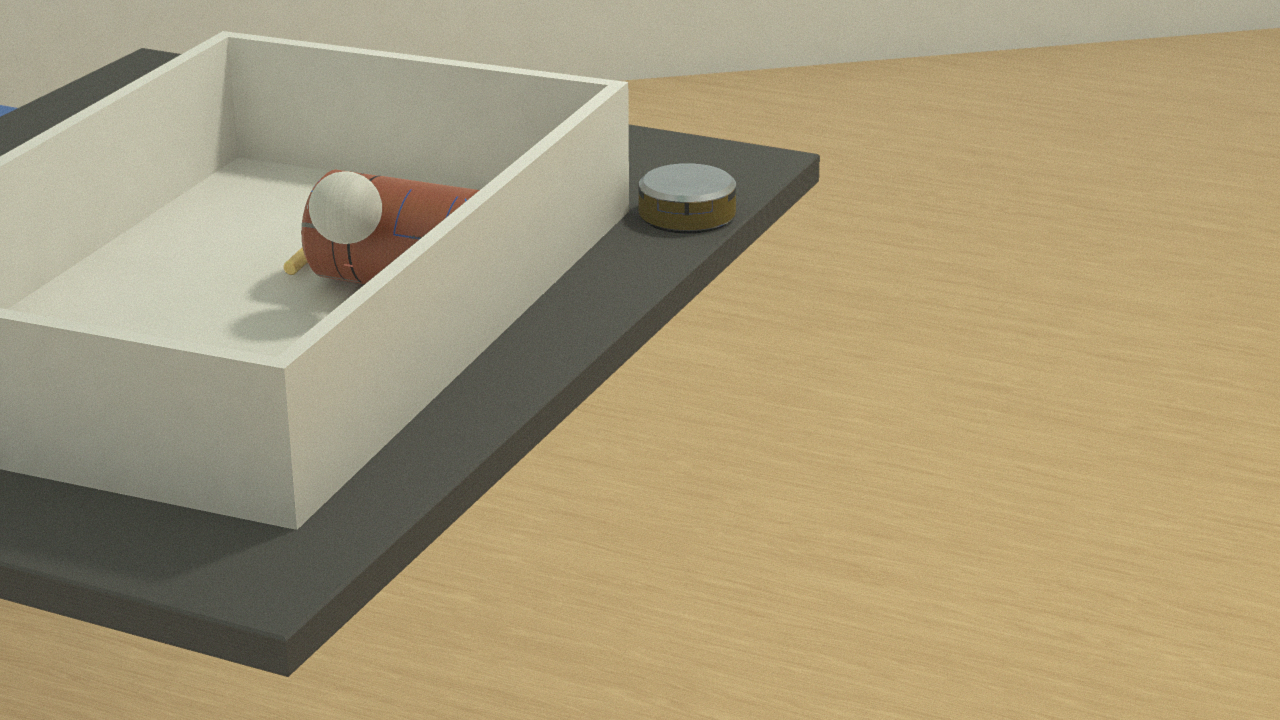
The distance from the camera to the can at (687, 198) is 2.00 meters.
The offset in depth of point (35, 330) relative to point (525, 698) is -1.30 meters.
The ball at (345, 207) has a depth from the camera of 1.81 meters.
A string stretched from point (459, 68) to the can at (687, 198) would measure 0.24 meters.
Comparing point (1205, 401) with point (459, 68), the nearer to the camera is point (459, 68).
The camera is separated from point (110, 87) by 2.37 meters.
